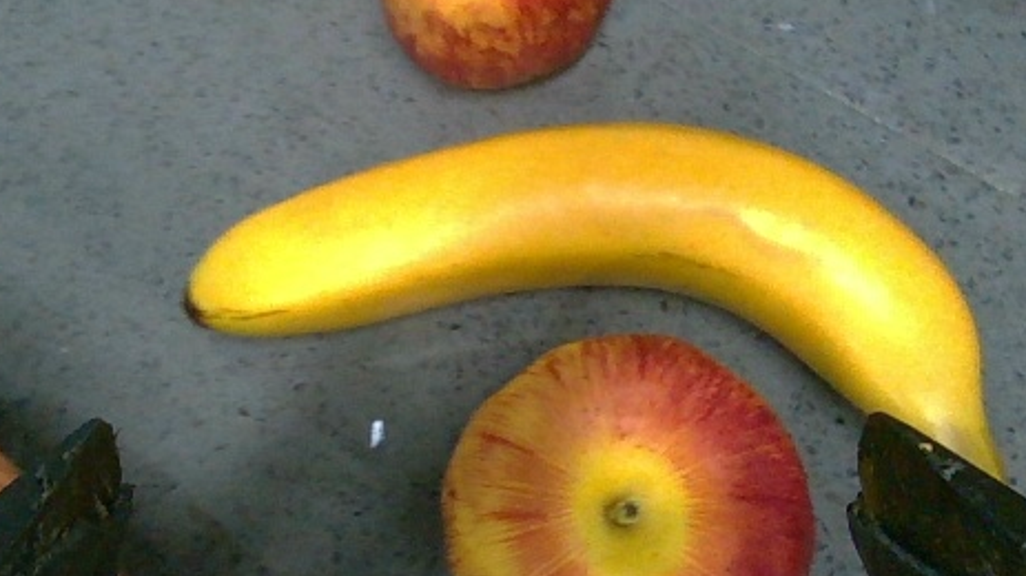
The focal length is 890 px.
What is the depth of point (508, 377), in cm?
22.9
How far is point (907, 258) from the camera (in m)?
0.190
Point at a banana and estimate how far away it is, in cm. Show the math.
Location: (730, 220)
Opposite edges: (292, 198), (973, 325)
Apparent size = sqrt((973 - 292)**2 + (325 - 198)**2) = 693 px
Real size ~ 15.6 cm
Distance = focal length * real size / apparent size = 890 * 15.6 / 693 = 20.0 cm
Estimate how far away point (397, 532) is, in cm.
21.8
